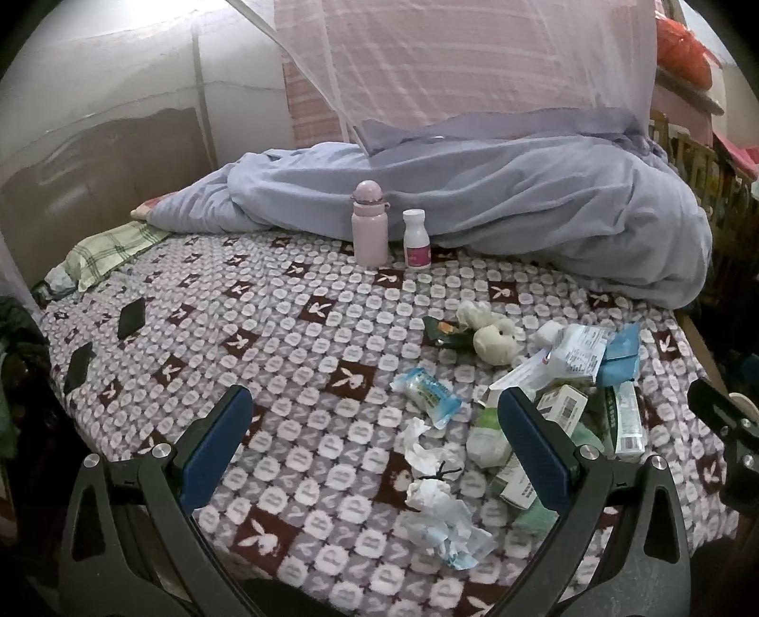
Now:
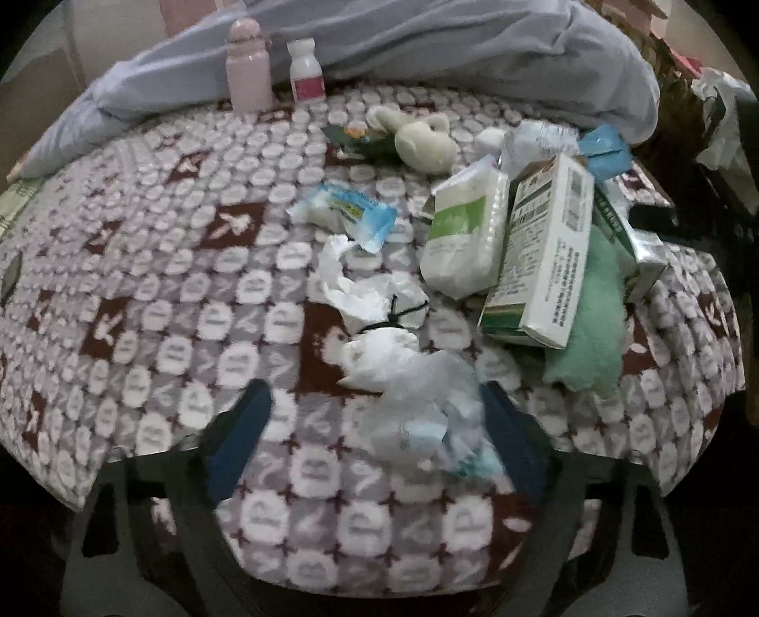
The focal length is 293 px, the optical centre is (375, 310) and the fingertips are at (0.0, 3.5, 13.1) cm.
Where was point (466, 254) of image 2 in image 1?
[491, 443]
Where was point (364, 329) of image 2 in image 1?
[422, 477]
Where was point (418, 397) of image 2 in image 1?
[438, 518]
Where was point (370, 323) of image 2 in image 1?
[425, 475]
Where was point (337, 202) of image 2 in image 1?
[424, 390]
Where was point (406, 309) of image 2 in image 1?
[448, 470]
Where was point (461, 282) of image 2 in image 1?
[484, 460]
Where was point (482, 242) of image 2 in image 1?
[501, 440]
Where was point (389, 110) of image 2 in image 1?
[473, 304]
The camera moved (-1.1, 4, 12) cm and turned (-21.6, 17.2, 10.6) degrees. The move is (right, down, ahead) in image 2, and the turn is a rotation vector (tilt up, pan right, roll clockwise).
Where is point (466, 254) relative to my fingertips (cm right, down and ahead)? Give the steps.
Match in image 1: (491, 443)
Lens distortion: too large to triangulate
Estimated depth: about 15.6 cm
Right of the camera: about 5.0 cm
Down from the camera: about -3.1 cm
Offset = (right, down, depth) - fingertips = (5.0, -3.1, 15.6) - (0.0, 3.5, 13.1) = (5.0, -6.6, 2.5) cm
Between the fingers? no
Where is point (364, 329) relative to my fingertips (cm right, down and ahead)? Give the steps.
Match in image 1: (422, 477)
Lens distortion: too large to triangulate
Estimated depth: about 14.1 cm
Right of the camera = (x - centre x) * depth / focal length = (364 - 375) * 14.1 / 293 = -0.5 cm
Down from the camera = (y - centre y) * depth / focal length = (329 - 310) * 14.1 / 293 = 0.9 cm
Offset = (right, down, depth) - fingertips = (-0.5, 0.9, 14.1) - (0.0, 3.5, 13.1) = (-0.5, -2.6, 1.0) cm
Between the fingers? no
